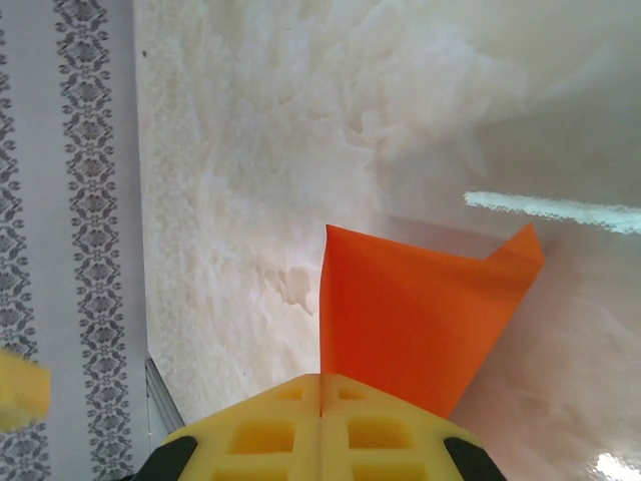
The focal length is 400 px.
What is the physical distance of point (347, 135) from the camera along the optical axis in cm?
19.9

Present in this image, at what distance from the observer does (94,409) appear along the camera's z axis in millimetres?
702

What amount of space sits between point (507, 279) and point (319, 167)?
123 mm

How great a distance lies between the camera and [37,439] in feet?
2.17

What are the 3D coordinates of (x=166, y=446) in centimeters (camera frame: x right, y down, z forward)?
(-2.4, 3.2, 6.1)

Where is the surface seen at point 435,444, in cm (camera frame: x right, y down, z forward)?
(1.8, 3.1, 6.1)

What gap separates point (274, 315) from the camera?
27.9 cm

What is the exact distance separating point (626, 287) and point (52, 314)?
76.4 cm

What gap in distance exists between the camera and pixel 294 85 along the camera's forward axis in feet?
0.77

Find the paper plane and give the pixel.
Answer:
[411, 321]

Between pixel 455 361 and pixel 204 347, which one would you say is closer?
pixel 455 361

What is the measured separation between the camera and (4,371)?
0.16 m

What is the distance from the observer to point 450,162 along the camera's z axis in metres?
0.15

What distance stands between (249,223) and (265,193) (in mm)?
37

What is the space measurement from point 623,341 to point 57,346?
0.78 m

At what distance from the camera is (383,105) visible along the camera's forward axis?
0.18m

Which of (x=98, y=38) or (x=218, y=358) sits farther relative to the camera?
(x=98, y=38)

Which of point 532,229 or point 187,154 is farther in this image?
point 187,154
